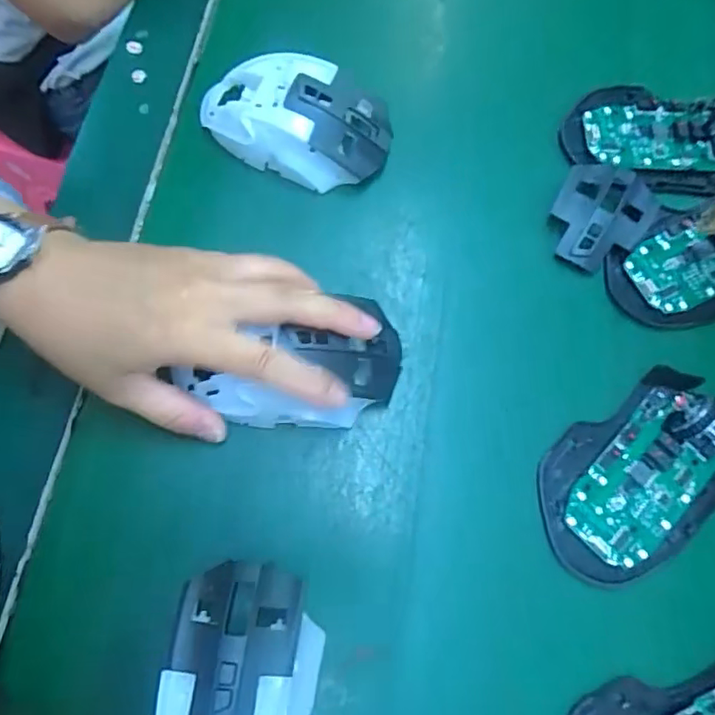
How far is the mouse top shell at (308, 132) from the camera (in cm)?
34.3
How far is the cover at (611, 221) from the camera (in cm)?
33.8
